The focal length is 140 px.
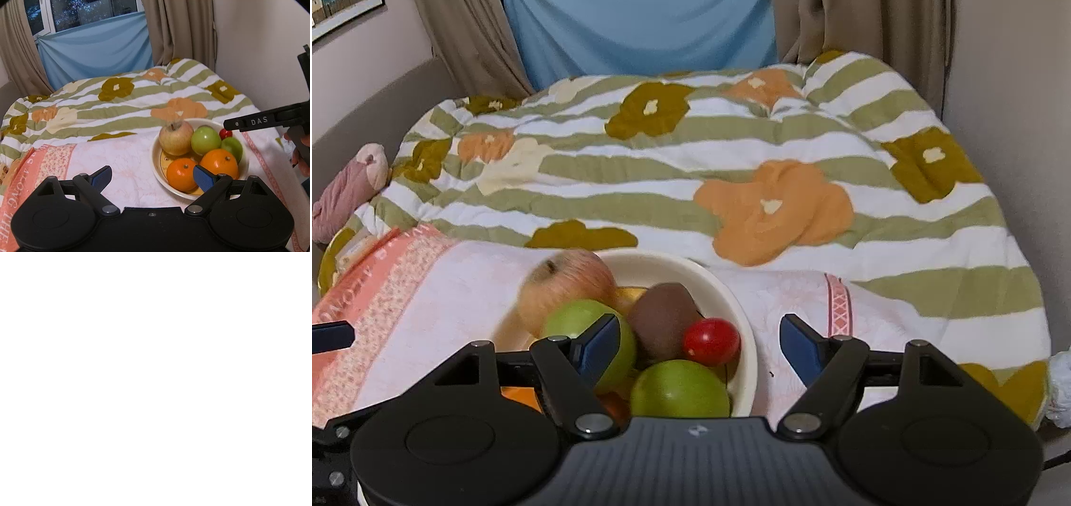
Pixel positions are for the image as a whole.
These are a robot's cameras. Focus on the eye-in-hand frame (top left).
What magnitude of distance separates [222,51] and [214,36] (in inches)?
6.53

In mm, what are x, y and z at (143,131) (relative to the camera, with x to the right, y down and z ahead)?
(-37, -13, 628)

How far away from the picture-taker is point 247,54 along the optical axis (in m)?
0.76

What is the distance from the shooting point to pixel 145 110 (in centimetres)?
73.0

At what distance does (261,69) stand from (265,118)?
0.92 m

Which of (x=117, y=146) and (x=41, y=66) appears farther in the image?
(x=41, y=66)

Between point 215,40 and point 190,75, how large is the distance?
0.55m

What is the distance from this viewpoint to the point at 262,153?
26.9cm

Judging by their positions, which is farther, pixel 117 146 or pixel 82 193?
pixel 117 146

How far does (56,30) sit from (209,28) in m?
1.48

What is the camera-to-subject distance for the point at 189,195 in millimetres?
201

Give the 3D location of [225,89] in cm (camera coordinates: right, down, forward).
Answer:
(44.6, -27.6, 77.5)

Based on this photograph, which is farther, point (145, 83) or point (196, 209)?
point (145, 83)

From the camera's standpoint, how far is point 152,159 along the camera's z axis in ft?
0.86

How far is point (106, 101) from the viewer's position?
84.3cm

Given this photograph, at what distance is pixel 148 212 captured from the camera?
6.0 cm

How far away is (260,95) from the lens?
77.7cm
